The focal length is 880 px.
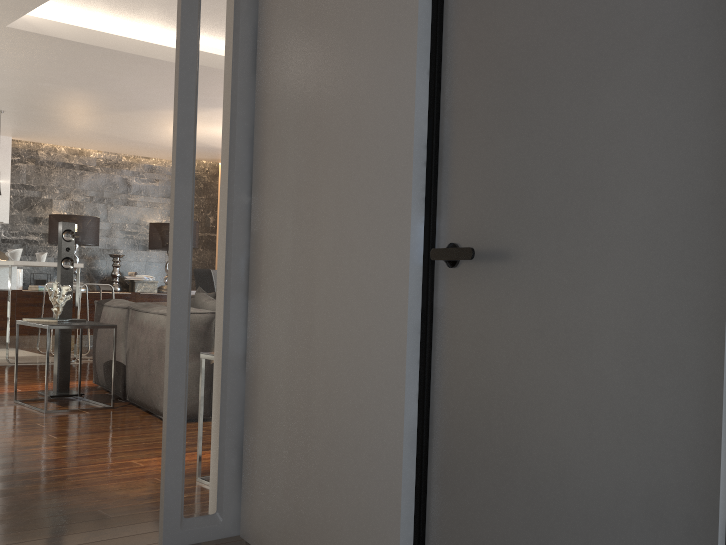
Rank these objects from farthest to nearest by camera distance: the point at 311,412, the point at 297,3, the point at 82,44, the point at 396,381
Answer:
the point at 82,44 > the point at 297,3 > the point at 311,412 > the point at 396,381

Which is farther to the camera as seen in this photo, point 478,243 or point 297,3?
point 297,3

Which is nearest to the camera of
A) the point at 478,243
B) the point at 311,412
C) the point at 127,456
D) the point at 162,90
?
the point at 478,243

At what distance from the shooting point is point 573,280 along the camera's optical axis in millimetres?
1689

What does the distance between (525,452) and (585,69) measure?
0.78 m

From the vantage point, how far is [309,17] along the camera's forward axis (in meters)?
2.71

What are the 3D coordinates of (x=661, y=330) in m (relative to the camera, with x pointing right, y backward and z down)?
(0.52, -1.48, 0.10)

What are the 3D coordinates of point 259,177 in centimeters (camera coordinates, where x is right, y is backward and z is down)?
(-35, -304, -32)

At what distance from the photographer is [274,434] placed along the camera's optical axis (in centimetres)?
284

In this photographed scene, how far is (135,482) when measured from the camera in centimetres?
387

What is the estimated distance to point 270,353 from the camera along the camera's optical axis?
2.89 m

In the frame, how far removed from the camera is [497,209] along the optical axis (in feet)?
6.28

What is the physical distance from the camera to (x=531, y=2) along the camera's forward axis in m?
1.84

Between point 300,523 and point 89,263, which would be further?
point 89,263

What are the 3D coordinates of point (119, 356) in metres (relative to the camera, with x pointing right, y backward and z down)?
(-1.72, -6.40, 0.60)

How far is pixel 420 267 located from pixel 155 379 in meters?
3.73

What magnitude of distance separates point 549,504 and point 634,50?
89cm

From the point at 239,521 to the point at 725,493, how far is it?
87.5 inches

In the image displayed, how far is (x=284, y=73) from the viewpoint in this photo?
2.87 metres

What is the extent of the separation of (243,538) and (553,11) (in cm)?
208

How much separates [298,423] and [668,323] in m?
1.45

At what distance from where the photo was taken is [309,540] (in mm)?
2576

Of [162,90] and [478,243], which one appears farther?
[162,90]
